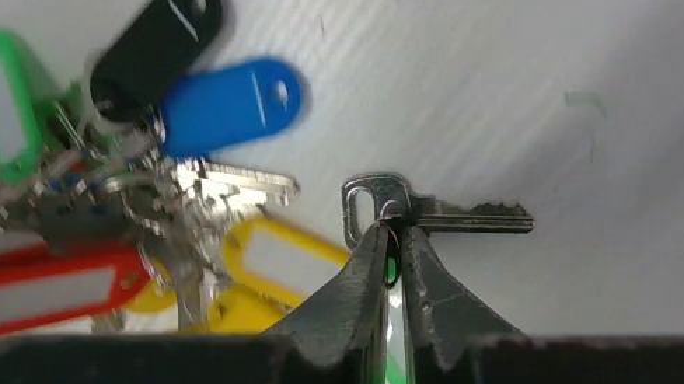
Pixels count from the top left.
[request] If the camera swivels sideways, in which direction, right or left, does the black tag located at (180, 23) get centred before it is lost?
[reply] left
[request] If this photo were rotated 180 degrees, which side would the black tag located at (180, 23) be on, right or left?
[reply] right
